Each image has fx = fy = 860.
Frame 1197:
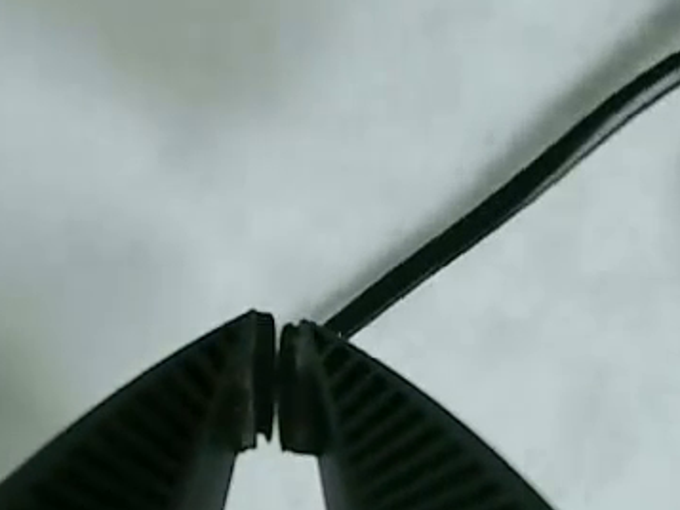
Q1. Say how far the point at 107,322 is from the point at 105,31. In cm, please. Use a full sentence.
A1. Measured point to point, the point at 107,322 and the point at 105,31 are 6.0 cm apart.

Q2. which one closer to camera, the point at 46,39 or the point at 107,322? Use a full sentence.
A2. Looking at the point at 46,39 and the point at 107,322, what sits nearer the lens is the point at 46,39.

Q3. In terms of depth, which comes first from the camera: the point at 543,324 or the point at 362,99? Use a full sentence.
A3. Of the point at 362,99 and the point at 543,324, the one nearer the lens is the point at 362,99.

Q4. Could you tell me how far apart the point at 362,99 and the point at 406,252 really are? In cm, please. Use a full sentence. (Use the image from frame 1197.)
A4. The point at 406,252 lies at a distance from the point at 362,99 of about 3.1 cm.

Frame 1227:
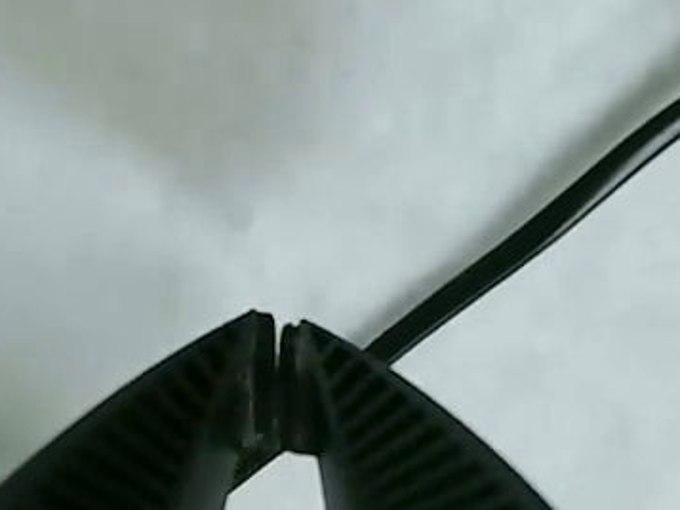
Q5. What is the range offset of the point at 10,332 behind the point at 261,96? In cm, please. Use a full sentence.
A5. Compared with the point at 261,96, the point at 10,332 is farther from the lens by 2.5 cm.

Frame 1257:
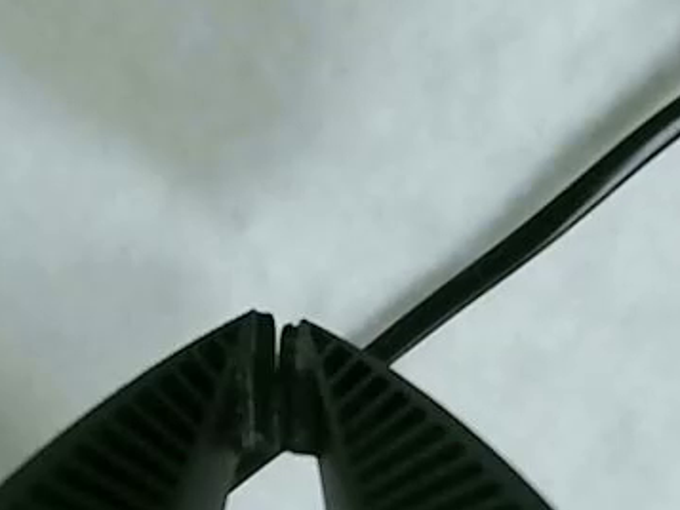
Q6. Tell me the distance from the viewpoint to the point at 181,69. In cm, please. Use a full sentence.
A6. Along the camera's viewing axis, the point at 181,69 is 13.2 cm out.

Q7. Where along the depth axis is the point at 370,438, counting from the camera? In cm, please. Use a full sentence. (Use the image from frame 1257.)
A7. Seen from the camera, the point at 370,438 lies at a depth of 10.3 cm.

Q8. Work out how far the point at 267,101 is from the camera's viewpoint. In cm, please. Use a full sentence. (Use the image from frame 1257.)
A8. Measured from the camera, the point at 267,101 is 13.5 cm away.

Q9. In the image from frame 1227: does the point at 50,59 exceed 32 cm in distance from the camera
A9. No

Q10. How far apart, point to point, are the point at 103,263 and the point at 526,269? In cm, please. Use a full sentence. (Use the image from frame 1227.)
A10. The point at 103,263 and the point at 526,269 are 7.4 cm apart.

